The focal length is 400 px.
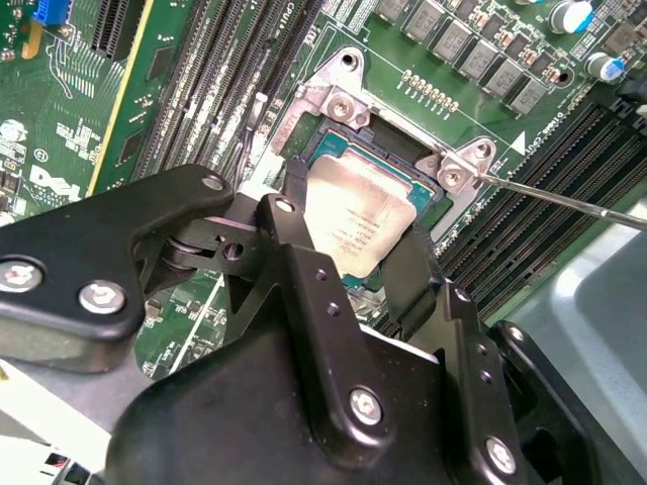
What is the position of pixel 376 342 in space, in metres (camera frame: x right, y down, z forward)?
(0.012, 0.022, 0.086)

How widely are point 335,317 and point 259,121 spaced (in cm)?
8.7

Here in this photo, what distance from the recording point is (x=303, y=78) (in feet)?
0.430

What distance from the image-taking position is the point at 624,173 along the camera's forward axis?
142 millimetres

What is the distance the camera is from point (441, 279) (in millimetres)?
125

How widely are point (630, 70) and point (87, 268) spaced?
15.7cm

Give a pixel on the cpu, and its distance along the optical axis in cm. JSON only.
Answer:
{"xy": [360, 217], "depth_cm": 14.8}

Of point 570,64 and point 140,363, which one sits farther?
point 140,363

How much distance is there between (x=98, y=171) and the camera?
0.383 ft

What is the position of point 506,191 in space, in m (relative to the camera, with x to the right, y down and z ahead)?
(0.069, -0.018, 0.149)

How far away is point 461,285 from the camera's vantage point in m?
0.170

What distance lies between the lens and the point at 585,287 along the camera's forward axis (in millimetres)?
157

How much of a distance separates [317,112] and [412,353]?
8.6 centimetres

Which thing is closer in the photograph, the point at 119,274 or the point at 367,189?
the point at 119,274

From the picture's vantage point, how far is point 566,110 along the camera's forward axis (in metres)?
0.133

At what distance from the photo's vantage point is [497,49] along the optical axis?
12.4cm

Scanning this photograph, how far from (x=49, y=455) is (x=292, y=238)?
22.5 centimetres

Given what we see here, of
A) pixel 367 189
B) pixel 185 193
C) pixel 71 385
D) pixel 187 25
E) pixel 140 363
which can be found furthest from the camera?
pixel 140 363
